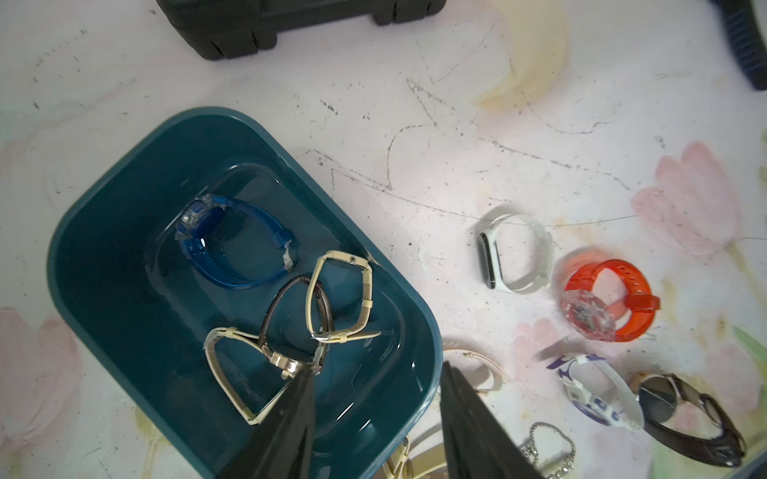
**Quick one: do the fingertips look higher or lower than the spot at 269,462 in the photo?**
higher

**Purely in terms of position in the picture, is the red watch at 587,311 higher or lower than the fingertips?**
higher

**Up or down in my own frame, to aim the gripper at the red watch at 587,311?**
down

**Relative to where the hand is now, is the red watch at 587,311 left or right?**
right

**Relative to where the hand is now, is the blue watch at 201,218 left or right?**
left

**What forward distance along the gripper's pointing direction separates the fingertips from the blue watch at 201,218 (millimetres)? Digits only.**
126

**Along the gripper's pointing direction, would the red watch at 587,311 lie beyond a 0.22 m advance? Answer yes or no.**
no

